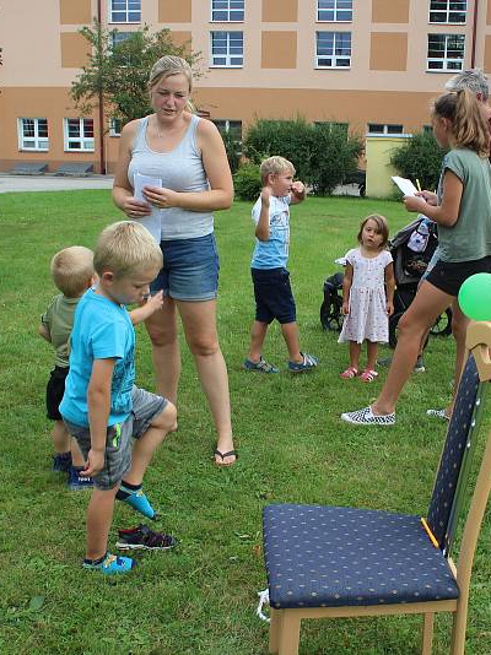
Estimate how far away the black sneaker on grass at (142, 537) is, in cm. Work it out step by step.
Edges: (116, 542), (176, 541)
Physical size: about 24.6 cm
Size in the image = sqrt((176 - 116)^2 + (542 - 541)^2) = 60 px
Focal length: about 770 px
Distance = focal length * physical size / size in the image = 770 * 24.6 / 60 = 315.7 cm
